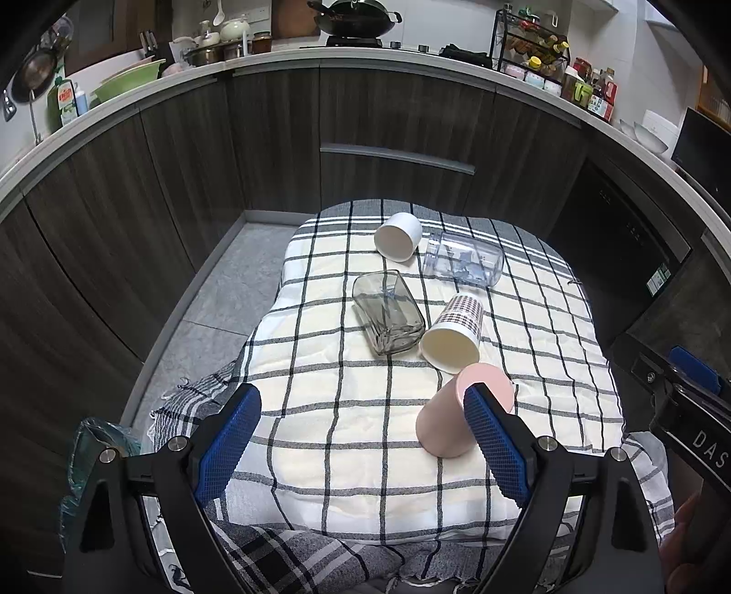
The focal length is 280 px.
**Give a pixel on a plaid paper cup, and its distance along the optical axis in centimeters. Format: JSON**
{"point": [455, 334], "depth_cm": 29.9}

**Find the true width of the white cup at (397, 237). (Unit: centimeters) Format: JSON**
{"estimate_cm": 8.4}

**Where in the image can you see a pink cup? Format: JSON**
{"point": [450, 426]}

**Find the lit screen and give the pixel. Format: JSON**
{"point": null}

